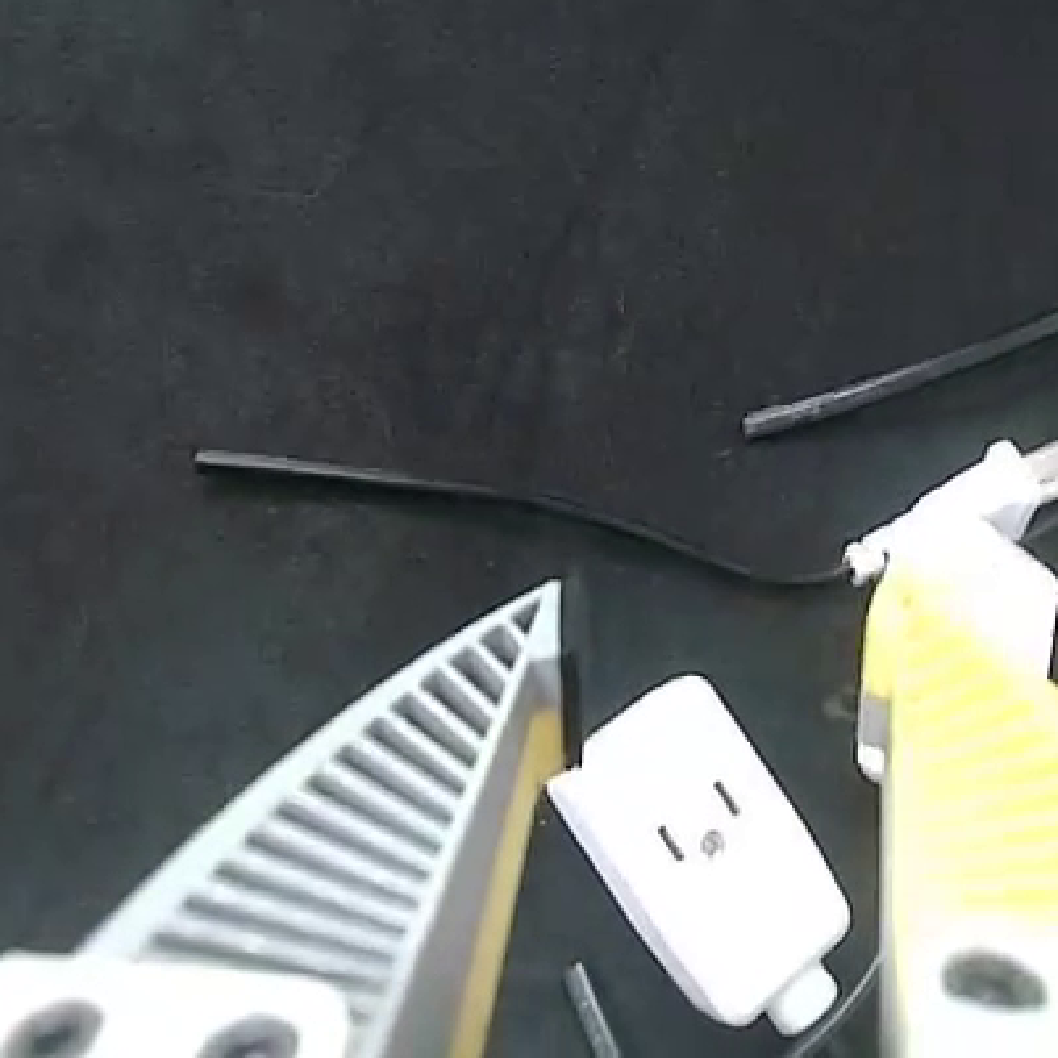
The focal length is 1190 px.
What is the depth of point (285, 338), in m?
0.238
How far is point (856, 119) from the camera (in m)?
0.294
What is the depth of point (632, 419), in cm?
24.5
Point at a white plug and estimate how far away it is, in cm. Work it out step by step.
Pixel: (675, 806)
Edges: (632, 923), (796, 814)
Apparent size = sqrt((796 - 632)^2 + (923 - 814)^2) = 197 px
Actual size: about 3.1 cm
Depth = focal length * actual size / apparent size = 1190 * 3.1 / 197 = 18.7 cm
